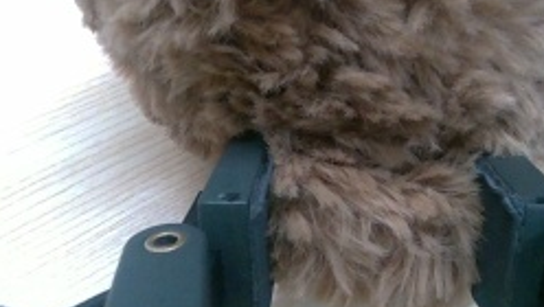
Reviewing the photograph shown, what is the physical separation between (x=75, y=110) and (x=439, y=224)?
126 millimetres

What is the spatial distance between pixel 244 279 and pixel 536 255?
49 mm

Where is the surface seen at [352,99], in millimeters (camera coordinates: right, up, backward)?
(14, 9, -83)

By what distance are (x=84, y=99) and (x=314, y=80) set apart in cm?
10.8

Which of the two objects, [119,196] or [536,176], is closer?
[536,176]

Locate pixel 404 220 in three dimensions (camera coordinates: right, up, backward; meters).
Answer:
(0.024, -0.012, -0.082)

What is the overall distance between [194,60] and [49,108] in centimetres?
9.6

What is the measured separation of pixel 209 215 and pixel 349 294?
0.03 m

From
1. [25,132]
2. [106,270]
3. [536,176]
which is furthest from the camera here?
[25,132]

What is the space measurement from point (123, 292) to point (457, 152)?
0.202 ft

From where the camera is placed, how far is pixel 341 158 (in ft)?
0.29

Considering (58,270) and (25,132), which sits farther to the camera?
(25,132)

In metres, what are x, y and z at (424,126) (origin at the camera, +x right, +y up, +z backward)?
(0.027, 0.005, -0.083)

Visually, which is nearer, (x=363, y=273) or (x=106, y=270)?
(x=363, y=273)

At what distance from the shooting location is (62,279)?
0.14 m

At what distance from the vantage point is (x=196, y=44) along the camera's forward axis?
8.5 cm

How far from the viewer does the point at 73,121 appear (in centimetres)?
16.2

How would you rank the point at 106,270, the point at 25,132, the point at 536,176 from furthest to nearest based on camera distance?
the point at 25,132 > the point at 106,270 > the point at 536,176

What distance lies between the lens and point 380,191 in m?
0.09

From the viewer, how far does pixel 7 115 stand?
16.4 centimetres

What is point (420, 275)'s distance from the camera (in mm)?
84

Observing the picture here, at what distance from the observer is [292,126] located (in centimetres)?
8.9

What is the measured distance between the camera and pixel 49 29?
0.18 meters
